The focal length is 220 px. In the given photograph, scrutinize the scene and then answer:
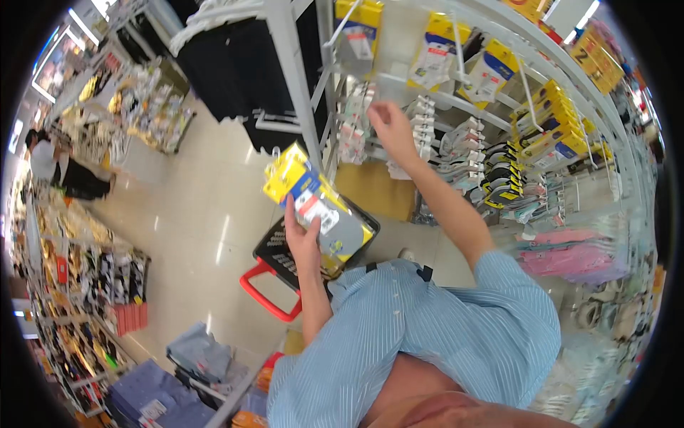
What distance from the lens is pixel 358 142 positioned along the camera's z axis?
0.57 metres

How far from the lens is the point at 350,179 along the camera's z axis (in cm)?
150.2

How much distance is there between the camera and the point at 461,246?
15.30 inches

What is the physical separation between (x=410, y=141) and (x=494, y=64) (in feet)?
1.11

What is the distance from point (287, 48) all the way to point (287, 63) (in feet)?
0.12

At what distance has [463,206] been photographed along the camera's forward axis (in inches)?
14.30

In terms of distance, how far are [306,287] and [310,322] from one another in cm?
8.0

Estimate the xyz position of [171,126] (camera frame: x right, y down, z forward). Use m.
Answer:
(-1.551, -0.815, 1.482)

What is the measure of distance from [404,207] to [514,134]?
0.98m

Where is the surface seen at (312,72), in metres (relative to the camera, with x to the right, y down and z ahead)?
(-0.094, -0.521, 0.686)

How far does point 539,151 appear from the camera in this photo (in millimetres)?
378

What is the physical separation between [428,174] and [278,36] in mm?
361

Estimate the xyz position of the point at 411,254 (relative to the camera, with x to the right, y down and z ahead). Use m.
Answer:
(0.509, 0.282, 1.453)

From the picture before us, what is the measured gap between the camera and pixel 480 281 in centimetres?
28.9

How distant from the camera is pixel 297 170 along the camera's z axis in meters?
0.43

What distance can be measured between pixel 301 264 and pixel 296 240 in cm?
5.1

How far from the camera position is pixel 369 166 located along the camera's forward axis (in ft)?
4.80

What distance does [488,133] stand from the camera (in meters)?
0.74
